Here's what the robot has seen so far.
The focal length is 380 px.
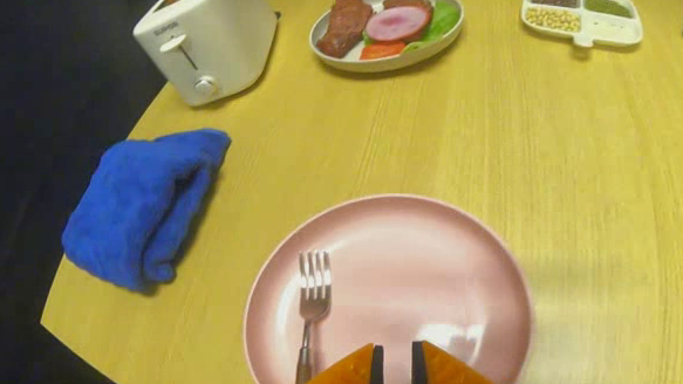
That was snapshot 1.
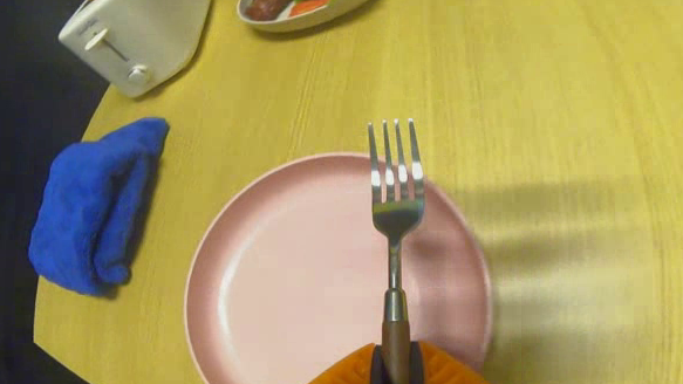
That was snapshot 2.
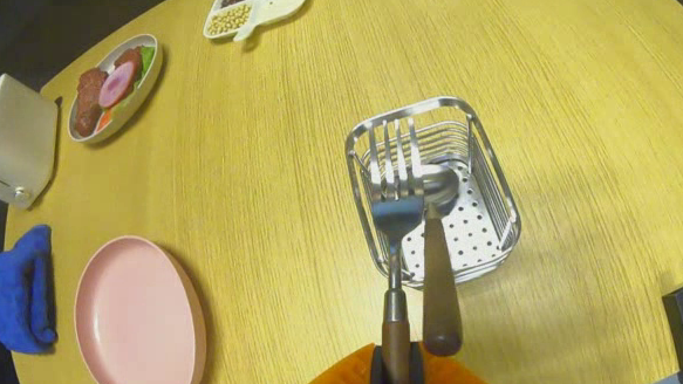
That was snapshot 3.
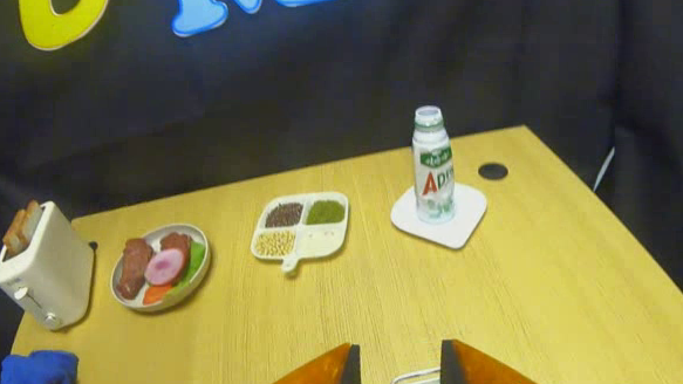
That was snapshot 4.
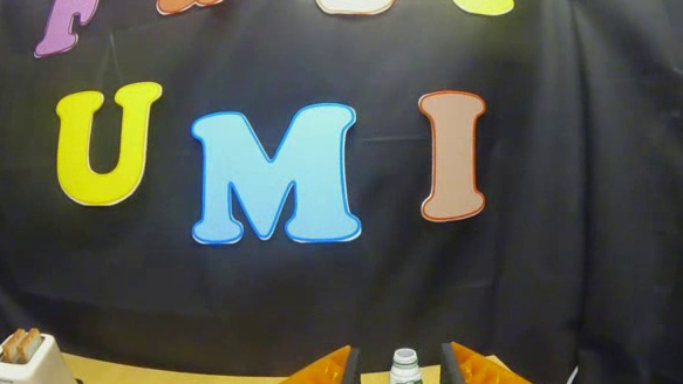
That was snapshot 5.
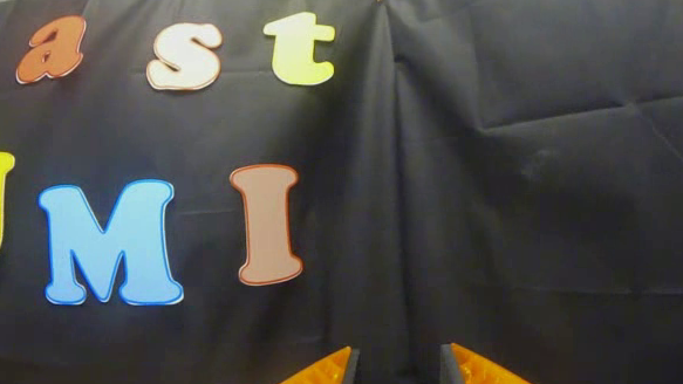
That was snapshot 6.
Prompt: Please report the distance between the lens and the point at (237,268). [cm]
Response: 86.8 cm

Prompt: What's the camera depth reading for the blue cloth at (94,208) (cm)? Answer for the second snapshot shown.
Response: 29.4 cm

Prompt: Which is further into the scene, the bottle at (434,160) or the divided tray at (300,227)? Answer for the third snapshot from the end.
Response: the divided tray

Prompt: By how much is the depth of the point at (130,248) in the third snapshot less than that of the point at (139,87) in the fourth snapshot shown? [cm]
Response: 32.3 cm

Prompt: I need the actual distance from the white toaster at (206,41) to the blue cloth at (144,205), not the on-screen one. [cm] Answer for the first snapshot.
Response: 23.4 cm

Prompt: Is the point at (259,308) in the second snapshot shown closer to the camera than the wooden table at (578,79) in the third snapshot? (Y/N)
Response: Y

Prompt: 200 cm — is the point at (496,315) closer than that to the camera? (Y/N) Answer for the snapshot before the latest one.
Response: Y

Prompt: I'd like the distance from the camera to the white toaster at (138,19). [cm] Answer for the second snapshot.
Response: 35.3 cm

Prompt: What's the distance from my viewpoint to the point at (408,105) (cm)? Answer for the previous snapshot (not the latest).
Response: 81.3 cm

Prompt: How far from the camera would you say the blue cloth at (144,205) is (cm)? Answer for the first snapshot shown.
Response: 32.3 cm

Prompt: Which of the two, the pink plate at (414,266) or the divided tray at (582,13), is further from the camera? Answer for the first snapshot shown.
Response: the divided tray

